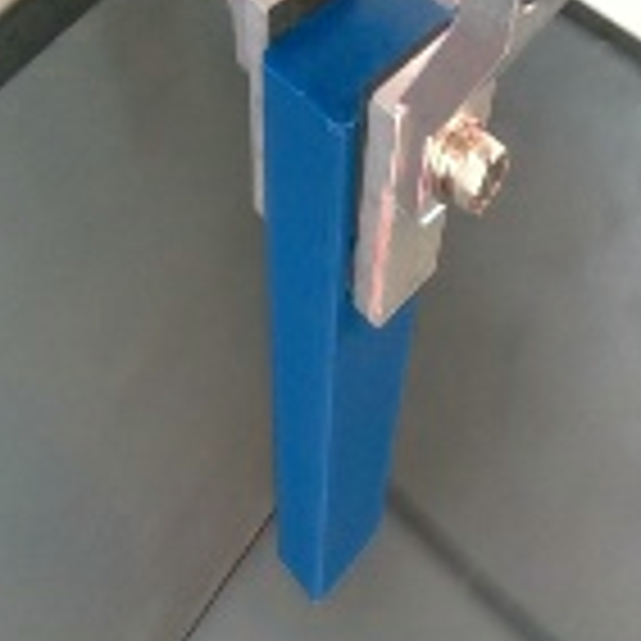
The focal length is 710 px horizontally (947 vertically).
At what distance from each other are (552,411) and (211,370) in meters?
0.171

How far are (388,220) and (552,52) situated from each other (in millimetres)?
260

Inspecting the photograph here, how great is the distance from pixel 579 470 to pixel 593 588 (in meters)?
0.045

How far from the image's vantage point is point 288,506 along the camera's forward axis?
0.719 feet

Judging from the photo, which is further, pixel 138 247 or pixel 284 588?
pixel 284 588

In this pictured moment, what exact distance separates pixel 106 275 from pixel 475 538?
21.2 centimetres

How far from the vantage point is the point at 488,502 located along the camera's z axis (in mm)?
370

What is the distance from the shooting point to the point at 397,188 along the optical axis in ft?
0.396

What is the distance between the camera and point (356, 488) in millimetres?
210

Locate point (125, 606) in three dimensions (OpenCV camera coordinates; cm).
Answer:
(-9.5, 10.4, 33.6)

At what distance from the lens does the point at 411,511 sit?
391 millimetres

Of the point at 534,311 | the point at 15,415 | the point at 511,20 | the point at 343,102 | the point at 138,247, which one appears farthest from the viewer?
the point at 534,311

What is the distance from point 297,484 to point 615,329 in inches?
8.07

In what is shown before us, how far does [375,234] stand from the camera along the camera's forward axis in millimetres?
129

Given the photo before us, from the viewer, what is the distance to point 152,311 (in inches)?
13.40

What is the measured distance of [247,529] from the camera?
37.7 cm

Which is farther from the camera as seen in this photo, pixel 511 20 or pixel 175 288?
pixel 175 288

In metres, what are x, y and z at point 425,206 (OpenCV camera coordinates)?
(0.018, -0.014, 0.124)

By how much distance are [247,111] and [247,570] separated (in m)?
0.182

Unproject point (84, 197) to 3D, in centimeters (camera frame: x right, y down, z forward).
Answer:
(-10.6, -4.1, 31.9)

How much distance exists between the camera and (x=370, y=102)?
117mm

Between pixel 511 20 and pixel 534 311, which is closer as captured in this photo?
pixel 511 20

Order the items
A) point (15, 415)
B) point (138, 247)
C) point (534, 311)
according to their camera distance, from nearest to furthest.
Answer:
point (15, 415) < point (138, 247) < point (534, 311)
